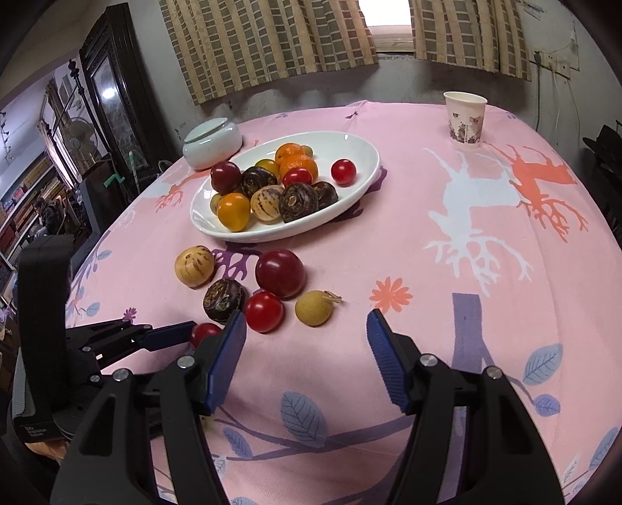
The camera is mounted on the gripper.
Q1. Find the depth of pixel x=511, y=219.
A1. ~18.0 cm.

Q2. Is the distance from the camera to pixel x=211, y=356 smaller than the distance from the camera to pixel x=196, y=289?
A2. Yes.

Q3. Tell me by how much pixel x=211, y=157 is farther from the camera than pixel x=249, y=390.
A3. ~29.1 cm.

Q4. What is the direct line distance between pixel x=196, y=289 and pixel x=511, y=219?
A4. ~34.2 cm.

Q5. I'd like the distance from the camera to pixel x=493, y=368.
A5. ~6.1 cm.

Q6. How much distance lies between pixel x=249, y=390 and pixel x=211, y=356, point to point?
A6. ~9.3 cm.

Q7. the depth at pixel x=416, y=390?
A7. ~6.5 cm.

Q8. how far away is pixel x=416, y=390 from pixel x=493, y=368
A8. ~3.3 cm.

